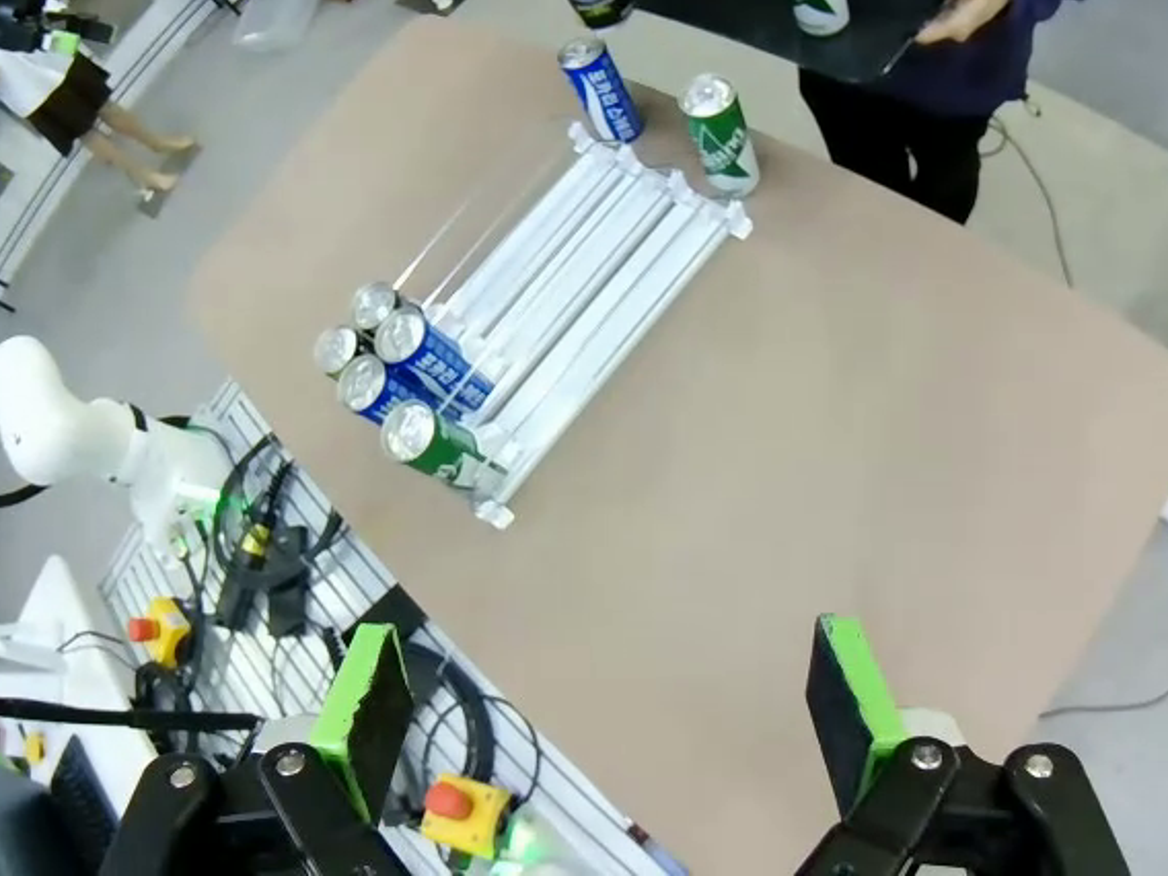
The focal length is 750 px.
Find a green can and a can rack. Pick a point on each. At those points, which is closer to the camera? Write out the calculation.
Green can: at (420, 439), depth ≈ 58.4 cm
Can rack: at (552, 309), depth ≈ 75.1 cm
Compare the depths: 58.4 < 75.1
Closer to the camera: green can
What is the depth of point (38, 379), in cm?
70.5
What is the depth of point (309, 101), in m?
2.67
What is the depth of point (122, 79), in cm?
324.1
